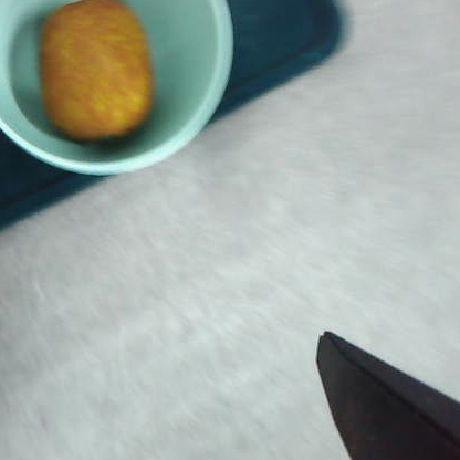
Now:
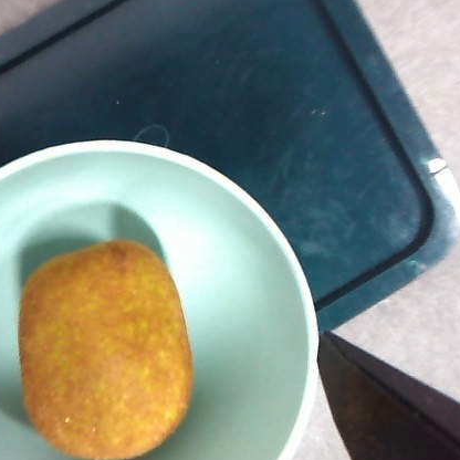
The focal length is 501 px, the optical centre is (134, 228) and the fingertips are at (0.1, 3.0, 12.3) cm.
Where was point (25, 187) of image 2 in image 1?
out of view
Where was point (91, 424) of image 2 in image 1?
[85, 94]
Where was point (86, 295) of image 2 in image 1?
[85, 17]
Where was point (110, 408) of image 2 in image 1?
[98, 84]
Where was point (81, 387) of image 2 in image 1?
[80, 69]
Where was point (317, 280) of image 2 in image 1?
[245, 64]
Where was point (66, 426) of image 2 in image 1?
[69, 94]
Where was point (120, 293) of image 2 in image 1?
[107, 17]
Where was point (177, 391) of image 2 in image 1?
[142, 86]
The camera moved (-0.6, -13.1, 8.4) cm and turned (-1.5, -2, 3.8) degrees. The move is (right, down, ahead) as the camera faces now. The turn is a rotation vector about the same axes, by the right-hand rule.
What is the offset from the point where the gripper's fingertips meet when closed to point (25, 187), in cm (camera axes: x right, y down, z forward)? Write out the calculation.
Match in image 1: out of view, so can't triangulate
Depth by eye ~ 16.9 cm
Right of the camera = (x - centre x) * depth / focal length = (25 - 134) * 16.9 / 501 = -3.7 cm
Down from the camera = (y - centre y) * depth / focal length = (187 - 228) * 16.9 / 501 = -1.4 cm
Offset = (right, down, depth) - fingertips = (-3.7, -1.4, 16.9) - (0.1, 3.0, 12.3) = (-3.8, -4.4, 4.6) cm
Between the fingers? no
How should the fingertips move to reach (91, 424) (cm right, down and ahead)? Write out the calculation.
Match in image 1: (85, 94)
Lens distortion: small
Without the rotation = (85, 94) rotated by (1.5, 2, -3.8) degrees = (93, 83)
Parallax in y = 83 - 424 = -341 px
Pixels from centre = 83 - 228 = -145 px
Depth = (focal length * move down - pixels from centre * move ahead) / parallax = (501 * (-13.1) - (-145) * 8.4) / (-341) = (-6563.1 - (-1218)) / (-341) = -5345.1 / (-341) = 15.7 cm
Right of the camera = (x - centre x) * depth / focal length = (91 - 134) * 15.7 / 501 = -1.3 cm
Down from the camera = (y - centre y) * depth / focal length = (424 - 228) * 15.7 / 501 = 6.1 cm
Offset = (right, down, depth) - fingertips = (-1.3, 6.1, 15.7) - (0.1, 3.0, 12.3) = (-1.4, 3.1, 3.4) cm
Between the fingers? no
